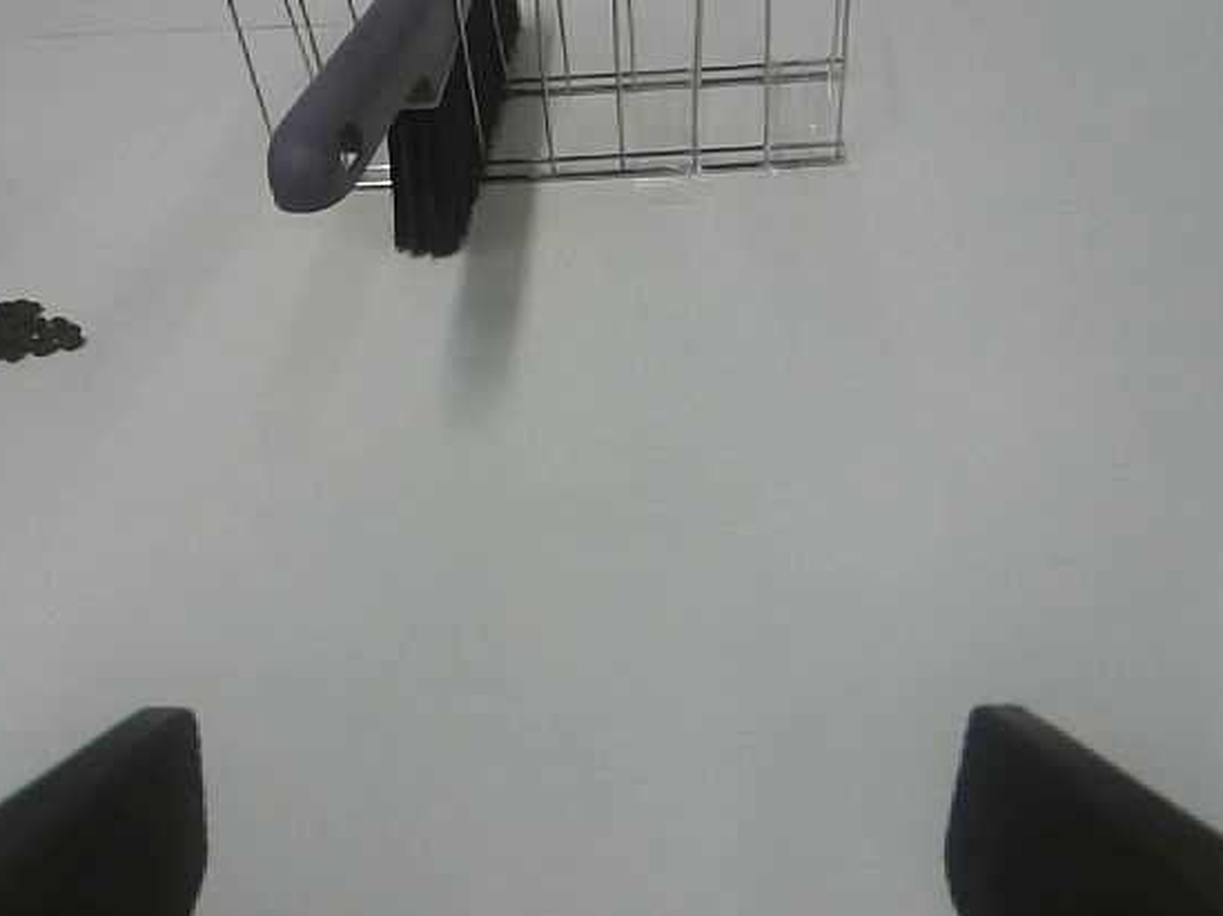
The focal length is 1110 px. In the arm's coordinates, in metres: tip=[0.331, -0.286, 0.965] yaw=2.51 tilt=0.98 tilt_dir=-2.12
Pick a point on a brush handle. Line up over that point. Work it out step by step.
Brush handle: pixel (368, 101)
Going straight down, the gripper lands: below the picture
Error right in the picture ~ -0.088 m
Error up in the picture ~ 0.316 m
Picture right, in the arm's axes = (cos(yaw), sin(yaw)) = (cos(2.51), sin(2.51)) = (-0.807, 0.590)
Picture up, in the arm's axes = (-sin(yaw), cos(yaw)) = (-0.590, -0.807)
Move = error right * picture right + error up * picture up = -0.088 * (-0.807, 0.590) + 0.316 * (-0.590, -0.807) = (-0.115, -0.307) m
Goal = tip + move = (0.331, -0.286) + (-0.115, -0.307) = (0.216, -0.593) m
Distance to move = sqrt((-0.115)**2 + (-0.307)**2) = 0.328 m
Lined up to begin with (within 0.02 m)? 0.328 >= 0.02, so no
